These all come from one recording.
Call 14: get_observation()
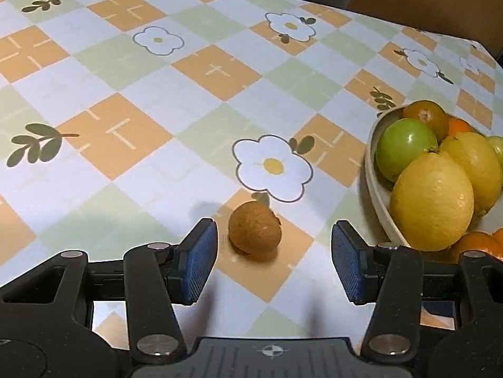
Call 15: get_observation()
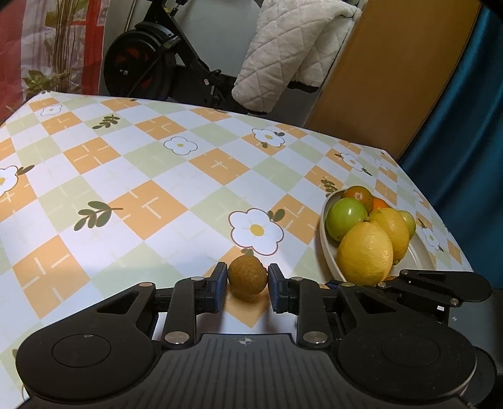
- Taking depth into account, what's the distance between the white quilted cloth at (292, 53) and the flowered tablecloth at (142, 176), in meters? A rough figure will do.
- 0.64 meters
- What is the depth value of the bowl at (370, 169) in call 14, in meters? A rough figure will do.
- 0.25 meters
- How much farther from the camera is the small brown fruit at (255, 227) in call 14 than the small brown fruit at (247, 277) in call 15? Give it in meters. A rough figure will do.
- 0.05 meters
